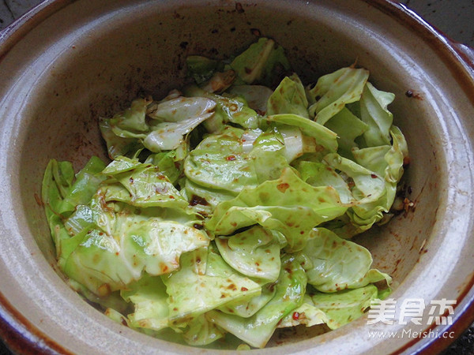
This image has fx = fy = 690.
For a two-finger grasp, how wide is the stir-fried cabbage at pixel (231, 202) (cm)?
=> Around 18.0 cm across.
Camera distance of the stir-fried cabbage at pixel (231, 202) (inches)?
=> 12.8 in or so.
